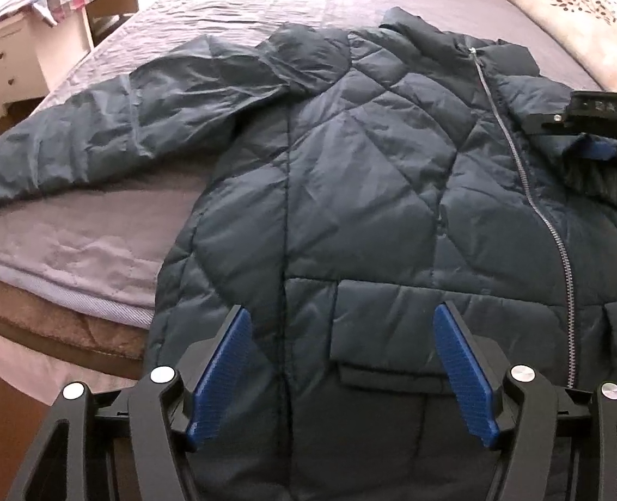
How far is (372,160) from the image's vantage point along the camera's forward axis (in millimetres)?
229

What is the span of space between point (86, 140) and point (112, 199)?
0.07m

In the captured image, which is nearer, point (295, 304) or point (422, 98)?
point (295, 304)

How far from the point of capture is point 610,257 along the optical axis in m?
0.21

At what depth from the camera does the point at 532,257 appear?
0.654 ft

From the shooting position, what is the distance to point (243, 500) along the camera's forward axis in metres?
0.14

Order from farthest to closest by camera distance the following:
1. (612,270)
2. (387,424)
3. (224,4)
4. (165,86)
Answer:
1. (224,4)
2. (165,86)
3. (612,270)
4. (387,424)

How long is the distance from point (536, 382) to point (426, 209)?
0.16 metres

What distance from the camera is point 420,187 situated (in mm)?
221

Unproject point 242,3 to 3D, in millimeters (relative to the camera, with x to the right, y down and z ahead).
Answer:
(-134, -440, 470)

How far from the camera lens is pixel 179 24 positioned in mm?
419

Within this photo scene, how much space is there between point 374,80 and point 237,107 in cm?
15.1

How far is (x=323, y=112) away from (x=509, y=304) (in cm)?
20.4

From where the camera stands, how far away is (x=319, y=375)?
6.44 inches

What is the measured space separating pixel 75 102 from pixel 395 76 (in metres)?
0.36

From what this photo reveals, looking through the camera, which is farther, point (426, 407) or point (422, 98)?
point (422, 98)

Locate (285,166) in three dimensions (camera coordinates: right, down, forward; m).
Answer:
(-0.016, -0.058, 0.225)

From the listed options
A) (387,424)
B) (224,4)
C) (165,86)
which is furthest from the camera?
(224,4)

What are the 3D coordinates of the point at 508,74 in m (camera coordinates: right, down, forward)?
(0.275, -0.245, 0.353)

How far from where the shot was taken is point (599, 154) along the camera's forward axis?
0.705 ft

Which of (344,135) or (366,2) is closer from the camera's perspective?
(344,135)

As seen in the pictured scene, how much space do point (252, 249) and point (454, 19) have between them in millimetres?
682

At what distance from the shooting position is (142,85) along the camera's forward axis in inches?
11.11
